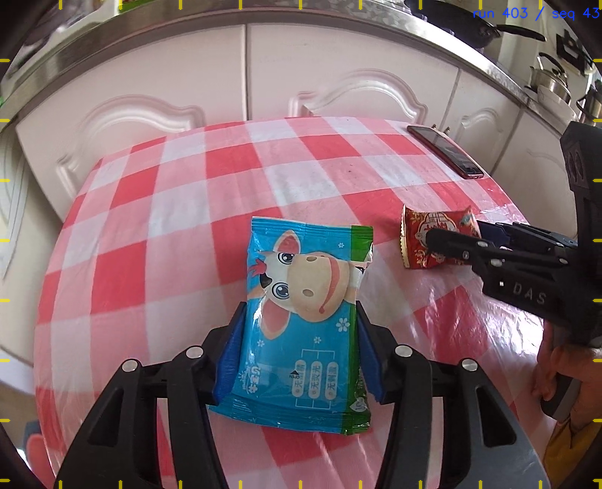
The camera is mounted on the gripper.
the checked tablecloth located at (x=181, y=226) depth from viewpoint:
0.166 meters
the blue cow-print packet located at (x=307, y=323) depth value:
0.106 meters
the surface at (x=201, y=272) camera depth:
0.144 meters
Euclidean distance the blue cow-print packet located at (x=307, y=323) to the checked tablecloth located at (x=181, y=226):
0.127 meters
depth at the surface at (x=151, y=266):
0.143 meters
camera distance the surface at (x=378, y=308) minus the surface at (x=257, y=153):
-0.093 meters
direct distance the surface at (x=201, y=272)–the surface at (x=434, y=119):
0.515 meters
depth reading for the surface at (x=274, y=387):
0.089 meters
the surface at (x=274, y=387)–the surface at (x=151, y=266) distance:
0.122 meters
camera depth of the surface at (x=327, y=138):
0.263 meters
